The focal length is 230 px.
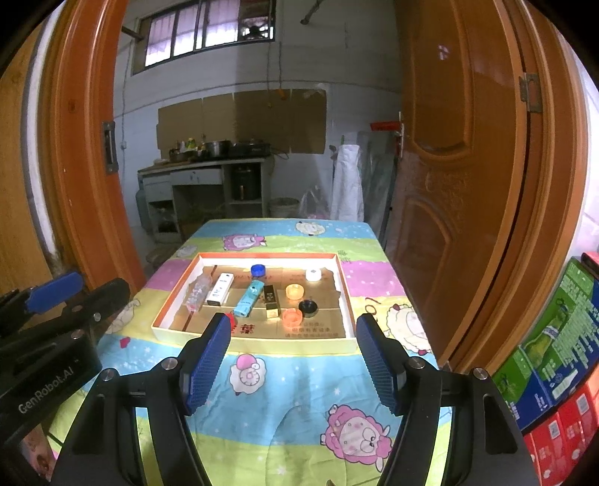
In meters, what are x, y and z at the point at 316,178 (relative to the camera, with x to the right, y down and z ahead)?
(0.211, -0.772, 2.205)

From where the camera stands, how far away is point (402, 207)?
106.5 centimetres

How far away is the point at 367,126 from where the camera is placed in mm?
1945

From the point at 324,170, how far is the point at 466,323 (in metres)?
1.971

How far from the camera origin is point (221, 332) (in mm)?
105

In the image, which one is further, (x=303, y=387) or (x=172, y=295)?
(x=172, y=295)

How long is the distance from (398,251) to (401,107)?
2.501 ft

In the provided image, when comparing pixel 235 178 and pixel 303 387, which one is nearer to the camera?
pixel 303 387

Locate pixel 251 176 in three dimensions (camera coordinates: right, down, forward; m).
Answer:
(-0.370, -0.659, 1.814)

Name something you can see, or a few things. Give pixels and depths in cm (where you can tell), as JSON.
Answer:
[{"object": "shallow cardboard tray", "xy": [345, 295], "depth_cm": 37.1}, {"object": "cartoon sheep cloth", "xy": [292, 396], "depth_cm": 23.9}, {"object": "open wooden door", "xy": [464, 168], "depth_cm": 49.7}, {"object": "clear patterned lighter", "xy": [196, 291]}, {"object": "teal lighter", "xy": [248, 300], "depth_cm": 37.2}, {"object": "white lighter", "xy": [221, 288], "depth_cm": 39.5}]

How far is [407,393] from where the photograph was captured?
0.064m

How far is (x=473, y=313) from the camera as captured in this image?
0.489 metres

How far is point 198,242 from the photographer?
1.982 ft

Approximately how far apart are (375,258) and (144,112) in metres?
2.847

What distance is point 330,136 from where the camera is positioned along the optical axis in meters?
2.016

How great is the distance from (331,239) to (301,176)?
1751 millimetres

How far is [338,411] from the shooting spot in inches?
8.64

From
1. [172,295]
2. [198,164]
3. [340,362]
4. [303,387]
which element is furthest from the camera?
[198,164]
